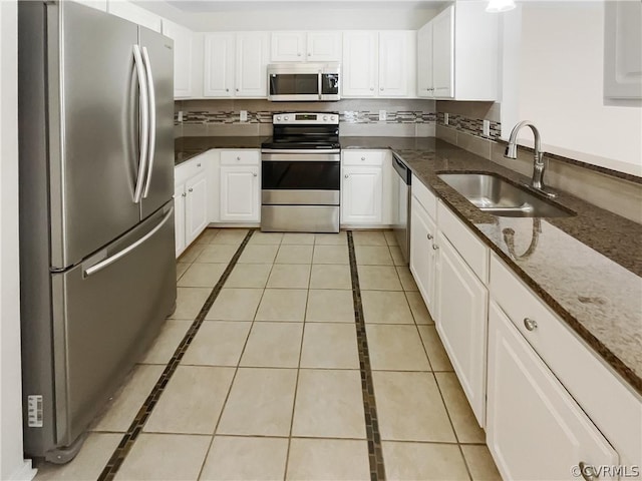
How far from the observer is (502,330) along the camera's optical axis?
1.67 meters

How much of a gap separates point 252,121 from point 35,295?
4399mm

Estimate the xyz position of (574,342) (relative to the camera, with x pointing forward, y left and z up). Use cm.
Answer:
(116, -54, -22)

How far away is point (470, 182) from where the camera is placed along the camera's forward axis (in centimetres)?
338

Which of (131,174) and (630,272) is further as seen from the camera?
(131,174)

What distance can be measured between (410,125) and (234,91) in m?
1.92

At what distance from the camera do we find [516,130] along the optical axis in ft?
8.11

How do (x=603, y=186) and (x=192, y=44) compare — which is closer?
(x=603, y=186)

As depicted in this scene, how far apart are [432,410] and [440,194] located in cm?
102

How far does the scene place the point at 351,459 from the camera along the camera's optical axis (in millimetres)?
1941

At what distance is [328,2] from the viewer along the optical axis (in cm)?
519

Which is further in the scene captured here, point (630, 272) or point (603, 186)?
point (603, 186)

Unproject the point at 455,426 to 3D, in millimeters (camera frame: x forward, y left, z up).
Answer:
(2145, -535, -737)

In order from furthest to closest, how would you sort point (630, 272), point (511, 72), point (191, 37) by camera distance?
1. point (191, 37)
2. point (511, 72)
3. point (630, 272)

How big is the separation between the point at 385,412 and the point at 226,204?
355cm

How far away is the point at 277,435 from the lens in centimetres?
209

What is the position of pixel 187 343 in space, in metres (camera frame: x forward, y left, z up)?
(2.89, 0.72, -0.55)

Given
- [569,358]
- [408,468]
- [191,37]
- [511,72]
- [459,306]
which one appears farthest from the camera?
[191,37]

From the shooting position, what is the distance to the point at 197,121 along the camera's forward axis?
5980 mm

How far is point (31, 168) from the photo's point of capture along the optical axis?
1761mm

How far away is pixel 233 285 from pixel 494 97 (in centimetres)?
228

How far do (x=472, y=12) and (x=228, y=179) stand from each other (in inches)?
106

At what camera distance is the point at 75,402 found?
6.29 feet
